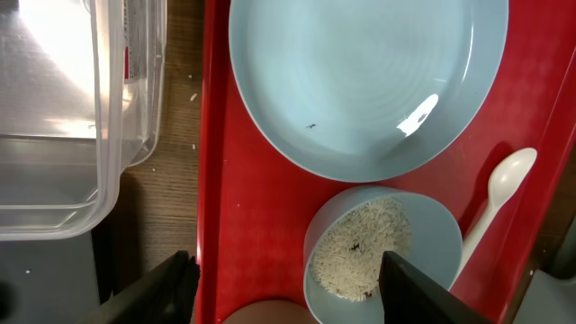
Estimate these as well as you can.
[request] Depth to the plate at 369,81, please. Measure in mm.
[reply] 207 millimeters
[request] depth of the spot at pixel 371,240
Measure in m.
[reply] 0.231 meters
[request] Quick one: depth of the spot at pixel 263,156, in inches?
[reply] 8.3 inches
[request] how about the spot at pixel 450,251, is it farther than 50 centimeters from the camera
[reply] no
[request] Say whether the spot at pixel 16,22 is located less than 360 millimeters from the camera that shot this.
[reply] yes
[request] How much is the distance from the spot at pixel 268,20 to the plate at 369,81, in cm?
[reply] 8.0 centimeters
